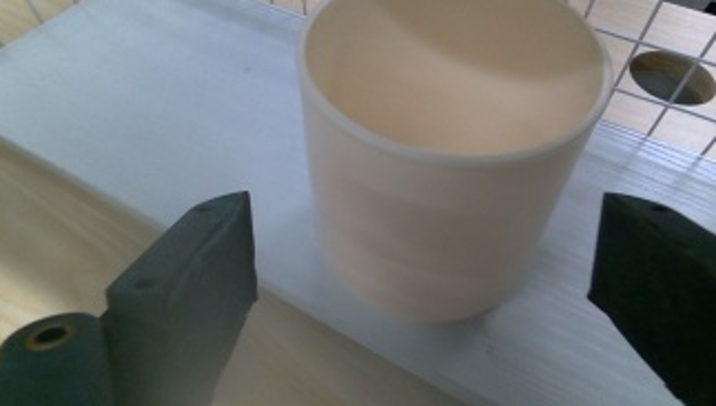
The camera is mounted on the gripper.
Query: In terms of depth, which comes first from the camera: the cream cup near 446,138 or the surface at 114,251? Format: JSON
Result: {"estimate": "cream cup near 446,138"}
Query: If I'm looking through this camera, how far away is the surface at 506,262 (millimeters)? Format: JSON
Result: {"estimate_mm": 135}
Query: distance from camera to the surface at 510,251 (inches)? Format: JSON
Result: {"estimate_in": 5.0}
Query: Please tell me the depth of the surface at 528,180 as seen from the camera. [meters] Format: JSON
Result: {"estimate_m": 0.089}
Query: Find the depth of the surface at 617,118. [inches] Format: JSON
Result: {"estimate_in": 9.9}
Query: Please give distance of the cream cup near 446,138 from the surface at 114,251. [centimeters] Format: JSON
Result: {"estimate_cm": 15.1}
